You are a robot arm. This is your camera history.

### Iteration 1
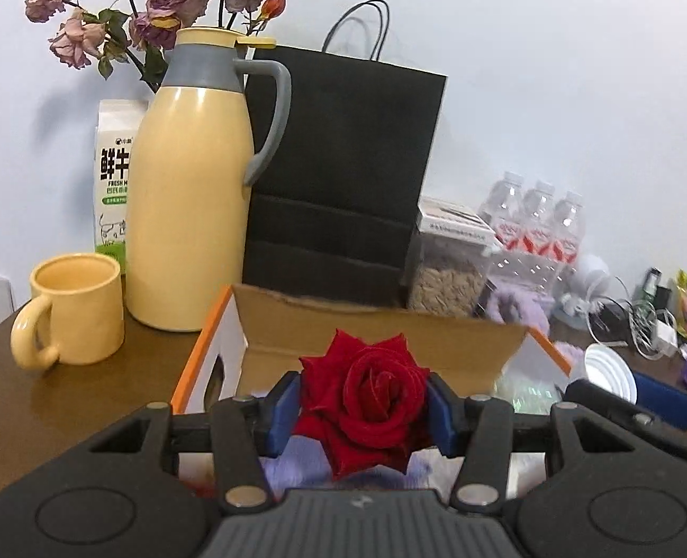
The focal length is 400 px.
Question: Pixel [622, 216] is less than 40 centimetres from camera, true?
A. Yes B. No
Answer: B


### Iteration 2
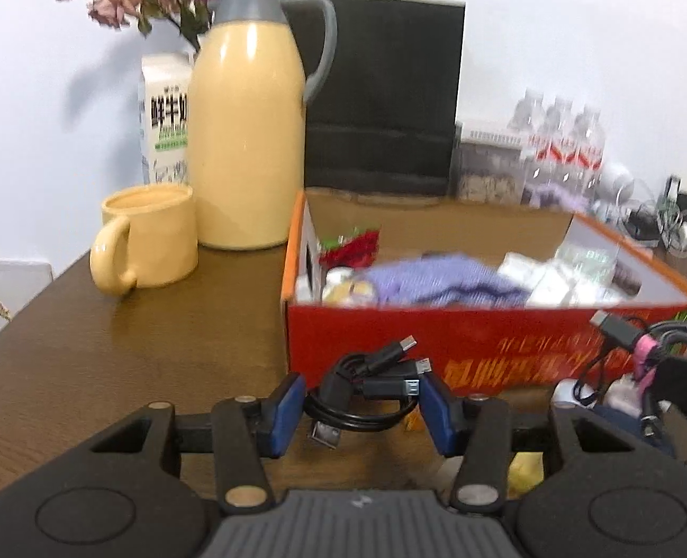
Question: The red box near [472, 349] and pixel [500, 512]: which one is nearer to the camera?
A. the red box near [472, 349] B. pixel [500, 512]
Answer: B


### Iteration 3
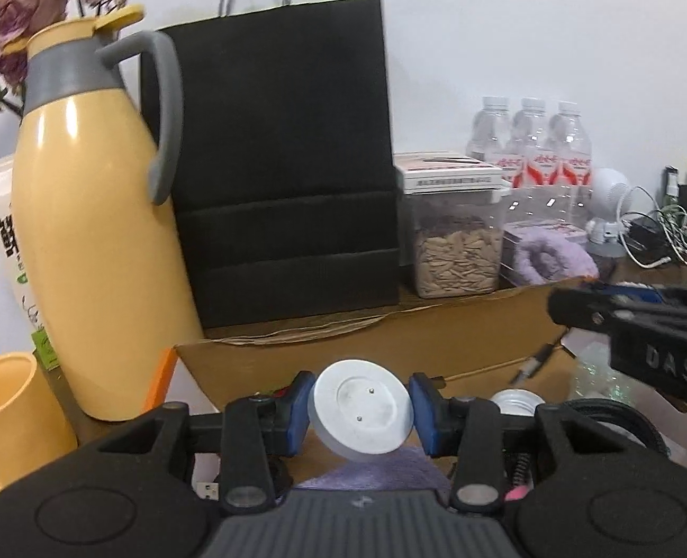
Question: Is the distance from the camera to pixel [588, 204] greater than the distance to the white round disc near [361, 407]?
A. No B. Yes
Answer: B

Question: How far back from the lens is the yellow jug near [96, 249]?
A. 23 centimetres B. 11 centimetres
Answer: A

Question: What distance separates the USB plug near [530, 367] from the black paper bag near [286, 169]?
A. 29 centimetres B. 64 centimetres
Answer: A

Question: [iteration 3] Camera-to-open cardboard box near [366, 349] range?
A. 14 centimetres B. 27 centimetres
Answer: B

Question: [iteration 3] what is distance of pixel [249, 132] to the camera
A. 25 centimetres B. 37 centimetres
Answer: B


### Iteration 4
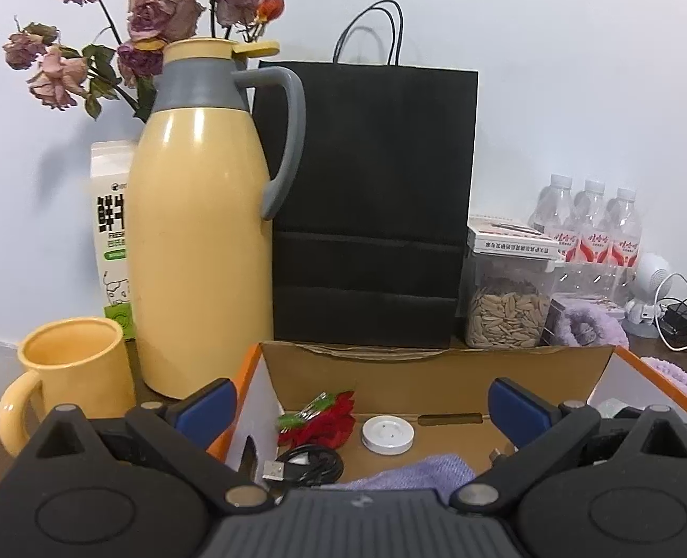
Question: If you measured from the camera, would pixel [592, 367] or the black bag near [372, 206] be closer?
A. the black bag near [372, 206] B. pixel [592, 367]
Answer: B

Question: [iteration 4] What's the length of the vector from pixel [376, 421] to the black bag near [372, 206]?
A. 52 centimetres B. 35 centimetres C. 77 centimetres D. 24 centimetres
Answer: D

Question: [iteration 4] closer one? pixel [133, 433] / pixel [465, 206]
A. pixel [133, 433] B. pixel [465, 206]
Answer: A


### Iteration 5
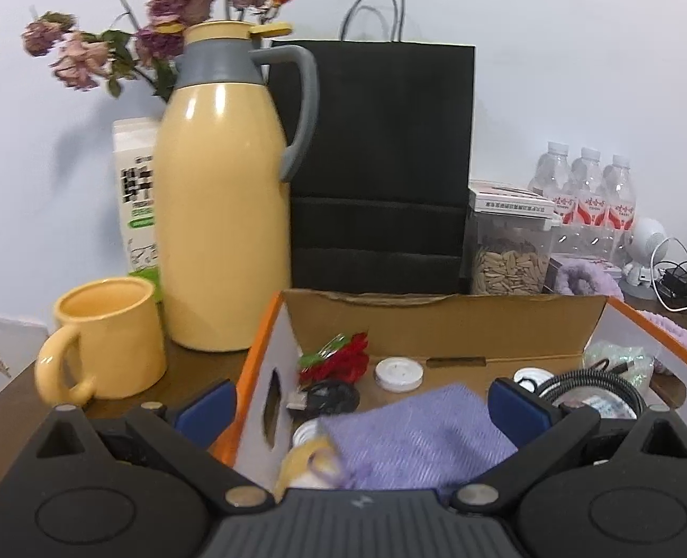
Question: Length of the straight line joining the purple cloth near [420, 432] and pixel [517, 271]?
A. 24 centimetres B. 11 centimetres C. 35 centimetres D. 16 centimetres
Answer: C

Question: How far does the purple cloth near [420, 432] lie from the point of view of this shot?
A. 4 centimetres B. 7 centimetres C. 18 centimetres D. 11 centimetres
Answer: C

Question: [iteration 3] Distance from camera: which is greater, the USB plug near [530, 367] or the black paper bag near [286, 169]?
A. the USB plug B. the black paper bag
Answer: B


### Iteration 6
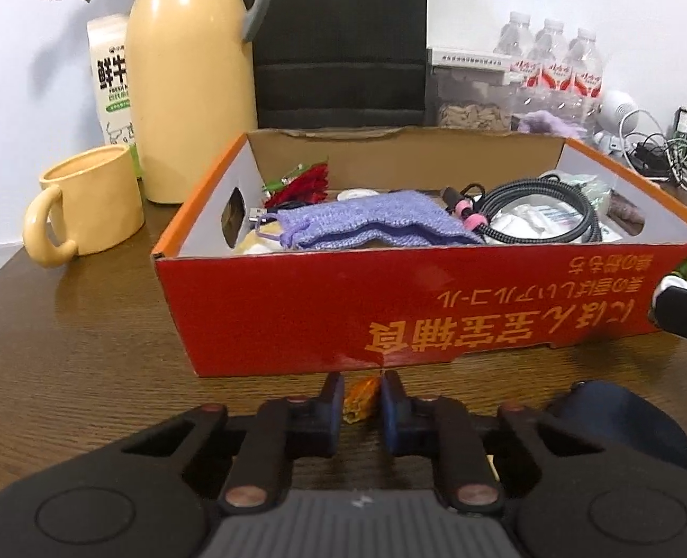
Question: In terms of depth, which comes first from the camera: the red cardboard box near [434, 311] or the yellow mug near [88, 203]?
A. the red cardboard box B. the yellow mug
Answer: A

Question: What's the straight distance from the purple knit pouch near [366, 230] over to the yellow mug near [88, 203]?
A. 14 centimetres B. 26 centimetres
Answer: B

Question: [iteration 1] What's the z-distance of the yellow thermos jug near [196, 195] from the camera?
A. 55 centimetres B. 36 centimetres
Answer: B

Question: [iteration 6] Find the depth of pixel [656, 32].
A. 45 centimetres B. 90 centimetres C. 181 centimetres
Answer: A

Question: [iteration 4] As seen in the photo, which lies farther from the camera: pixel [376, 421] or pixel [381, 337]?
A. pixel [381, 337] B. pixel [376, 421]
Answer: A

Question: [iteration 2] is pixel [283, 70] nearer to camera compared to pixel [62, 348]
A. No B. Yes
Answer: A

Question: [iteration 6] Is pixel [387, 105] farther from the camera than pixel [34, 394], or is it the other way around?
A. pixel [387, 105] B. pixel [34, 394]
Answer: A

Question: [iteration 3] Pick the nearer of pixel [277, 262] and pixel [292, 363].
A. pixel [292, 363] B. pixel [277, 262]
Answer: A

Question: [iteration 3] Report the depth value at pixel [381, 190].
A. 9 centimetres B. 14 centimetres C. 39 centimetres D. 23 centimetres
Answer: C

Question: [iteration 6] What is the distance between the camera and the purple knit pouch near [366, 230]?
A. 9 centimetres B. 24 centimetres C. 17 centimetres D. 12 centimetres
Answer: C

